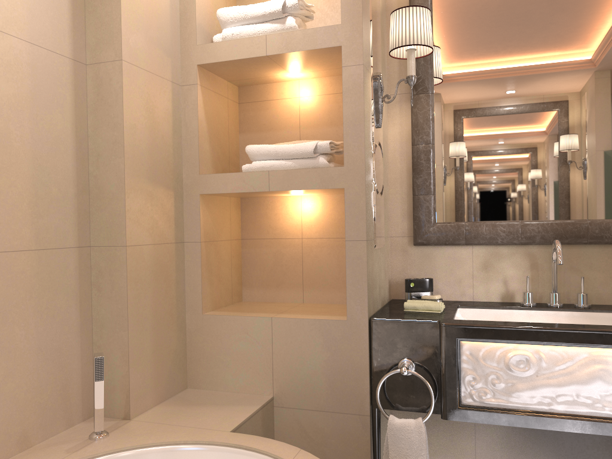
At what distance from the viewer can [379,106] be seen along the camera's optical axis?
2.12 metres

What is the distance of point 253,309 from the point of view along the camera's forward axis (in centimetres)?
226

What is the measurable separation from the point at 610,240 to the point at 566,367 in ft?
2.16

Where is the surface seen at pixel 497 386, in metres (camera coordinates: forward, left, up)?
(1.77, -0.64, -0.53)

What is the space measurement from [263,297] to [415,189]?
2.79 feet

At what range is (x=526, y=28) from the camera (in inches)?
86.0

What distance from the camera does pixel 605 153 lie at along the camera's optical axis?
2100 millimetres

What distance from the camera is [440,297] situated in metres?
2.14

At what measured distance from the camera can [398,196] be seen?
7.82 ft

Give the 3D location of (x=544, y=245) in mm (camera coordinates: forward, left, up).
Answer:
(2192, -985, -66)

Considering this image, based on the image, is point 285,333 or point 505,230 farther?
point 505,230

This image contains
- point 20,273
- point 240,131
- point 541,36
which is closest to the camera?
point 20,273

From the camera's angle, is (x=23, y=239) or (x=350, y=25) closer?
(x=23, y=239)

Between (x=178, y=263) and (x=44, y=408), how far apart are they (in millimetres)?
703

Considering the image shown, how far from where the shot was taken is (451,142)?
7.51ft

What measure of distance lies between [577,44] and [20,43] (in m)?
2.03

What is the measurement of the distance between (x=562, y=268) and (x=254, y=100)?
1526 mm

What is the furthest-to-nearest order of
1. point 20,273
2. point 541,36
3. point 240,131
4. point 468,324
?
point 240,131, point 541,36, point 468,324, point 20,273

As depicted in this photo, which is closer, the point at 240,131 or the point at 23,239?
the point at 23,239

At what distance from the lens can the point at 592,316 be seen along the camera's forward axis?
6.63 ft

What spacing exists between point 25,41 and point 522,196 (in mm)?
1900

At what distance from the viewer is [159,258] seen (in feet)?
6.57

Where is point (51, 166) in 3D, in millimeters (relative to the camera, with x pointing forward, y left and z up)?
(1708, 819, 203)
